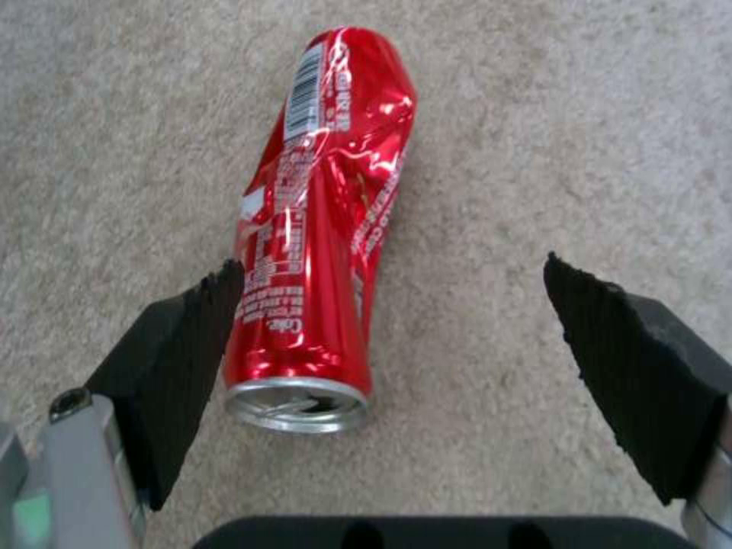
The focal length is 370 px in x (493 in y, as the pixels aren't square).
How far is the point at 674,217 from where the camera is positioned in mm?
182

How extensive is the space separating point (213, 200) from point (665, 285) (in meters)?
0.23

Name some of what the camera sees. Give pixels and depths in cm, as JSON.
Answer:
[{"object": "crushed red can", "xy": [319, 222], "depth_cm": 13.8}]

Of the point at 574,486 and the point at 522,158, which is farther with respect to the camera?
the point at 522,158

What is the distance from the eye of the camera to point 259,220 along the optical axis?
0.14 meters

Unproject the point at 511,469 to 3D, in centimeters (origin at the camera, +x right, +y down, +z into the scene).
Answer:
(6.0, 6.0, 15.2)

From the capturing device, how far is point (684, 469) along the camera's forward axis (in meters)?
0.07

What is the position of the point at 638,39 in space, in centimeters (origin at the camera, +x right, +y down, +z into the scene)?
(16.2, -10.5, 22.0)

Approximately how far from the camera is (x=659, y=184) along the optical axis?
0.619 ft

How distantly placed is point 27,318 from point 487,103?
260 millimetres

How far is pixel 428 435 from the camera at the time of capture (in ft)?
0.52

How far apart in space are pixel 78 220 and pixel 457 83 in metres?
0.23

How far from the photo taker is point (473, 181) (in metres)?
0.20

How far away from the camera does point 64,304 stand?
7.57 inches

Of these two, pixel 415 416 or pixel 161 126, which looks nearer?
pixel 415 416

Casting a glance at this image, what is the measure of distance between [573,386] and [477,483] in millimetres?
53

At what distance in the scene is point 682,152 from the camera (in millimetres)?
194

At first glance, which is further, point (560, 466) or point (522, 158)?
point (522, 158)
